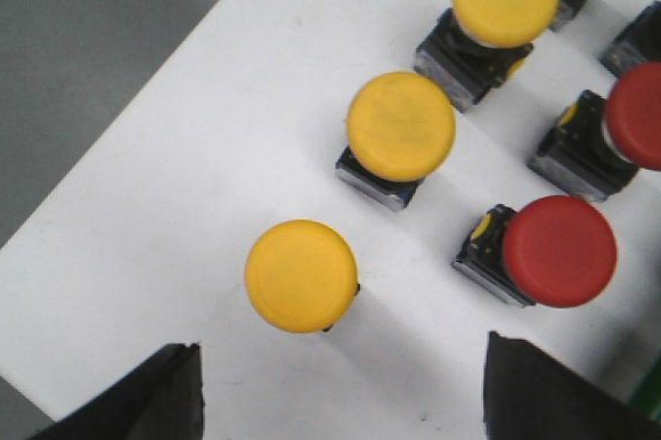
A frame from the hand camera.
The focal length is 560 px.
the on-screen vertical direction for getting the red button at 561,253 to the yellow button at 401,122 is up
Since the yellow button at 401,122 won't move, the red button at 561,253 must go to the left in the image to meet it.
